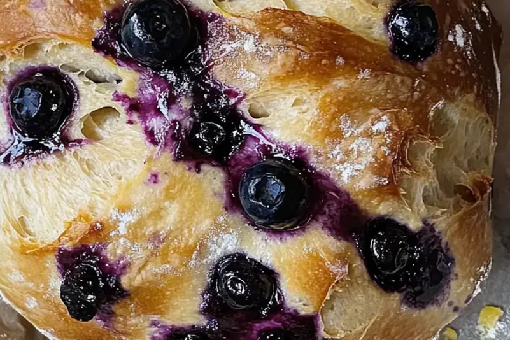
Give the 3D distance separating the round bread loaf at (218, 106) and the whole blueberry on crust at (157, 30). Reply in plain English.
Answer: roughly 0.028 meters
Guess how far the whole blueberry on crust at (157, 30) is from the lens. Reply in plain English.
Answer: I'd say 0.352 meters.
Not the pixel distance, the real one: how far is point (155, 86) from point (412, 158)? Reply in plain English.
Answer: My estimate is 0.075 meters.
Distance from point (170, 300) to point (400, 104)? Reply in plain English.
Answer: My estimate is 0.085 meters.
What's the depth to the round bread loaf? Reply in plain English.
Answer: About 0.362 meters from the camera.
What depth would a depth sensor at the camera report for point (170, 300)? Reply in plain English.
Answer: It's about 0.367 meters away.
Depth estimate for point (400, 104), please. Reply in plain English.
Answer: Somewhere near 0.364 meters.
